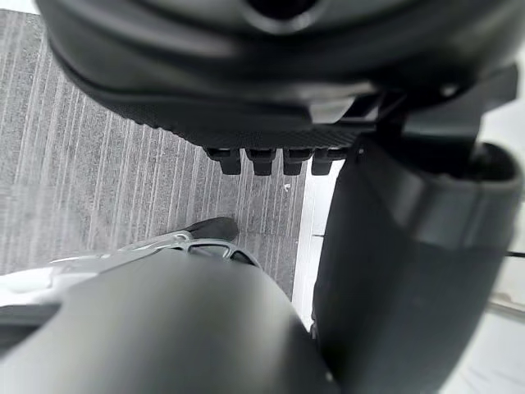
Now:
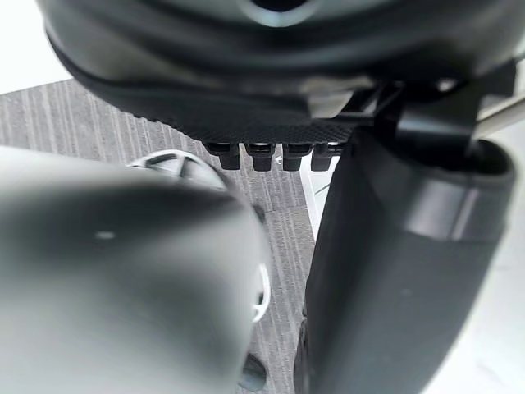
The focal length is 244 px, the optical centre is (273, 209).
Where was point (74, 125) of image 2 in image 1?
hidden
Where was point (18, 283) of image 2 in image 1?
out of view
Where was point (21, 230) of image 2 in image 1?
out of view
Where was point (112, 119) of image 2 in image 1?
hidden
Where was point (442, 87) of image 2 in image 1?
moved
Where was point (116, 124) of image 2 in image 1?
hidden
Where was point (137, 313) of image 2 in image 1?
out of view
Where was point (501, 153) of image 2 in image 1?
on the gripper
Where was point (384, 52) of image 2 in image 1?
on the gripper
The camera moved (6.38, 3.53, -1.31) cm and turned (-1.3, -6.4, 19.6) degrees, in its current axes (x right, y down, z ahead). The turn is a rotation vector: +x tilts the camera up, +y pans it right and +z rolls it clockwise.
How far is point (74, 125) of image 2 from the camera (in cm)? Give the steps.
Same point in image 1: hidden, so can't triangulate
Depth ≈ 61.9 cm
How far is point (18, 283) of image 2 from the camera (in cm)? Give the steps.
Same point in image 1: out of view, so can't triangulate
Depth ≈ 4.3 cm
